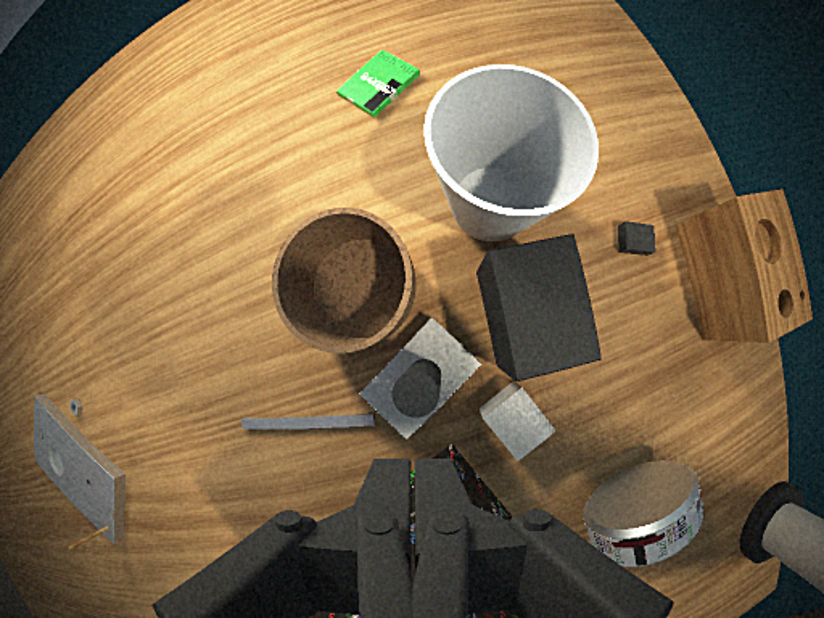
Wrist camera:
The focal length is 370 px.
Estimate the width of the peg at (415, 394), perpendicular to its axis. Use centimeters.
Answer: About 2.2 cm
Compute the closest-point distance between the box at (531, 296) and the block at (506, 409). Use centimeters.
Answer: About 1.3 cm
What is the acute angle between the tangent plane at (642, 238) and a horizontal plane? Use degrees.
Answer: About 0°
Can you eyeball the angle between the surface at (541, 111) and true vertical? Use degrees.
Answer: About 7°
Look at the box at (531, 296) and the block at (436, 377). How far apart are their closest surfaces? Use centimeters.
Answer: About 1.1 cm
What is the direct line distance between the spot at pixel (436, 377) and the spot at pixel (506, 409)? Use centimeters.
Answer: About 6.3 cm
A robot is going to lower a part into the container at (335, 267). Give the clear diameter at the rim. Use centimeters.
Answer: About 7.5 cm
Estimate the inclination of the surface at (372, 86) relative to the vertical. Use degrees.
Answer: About 90°
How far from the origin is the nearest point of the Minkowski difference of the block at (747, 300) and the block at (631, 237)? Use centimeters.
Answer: About 3.2 cm
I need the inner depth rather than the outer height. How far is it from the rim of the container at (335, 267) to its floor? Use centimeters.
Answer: About 5.3 cm
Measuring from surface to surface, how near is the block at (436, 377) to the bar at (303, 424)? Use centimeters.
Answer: About 0.8 cm
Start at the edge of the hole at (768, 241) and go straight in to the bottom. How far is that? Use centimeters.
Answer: About 1.0 cm
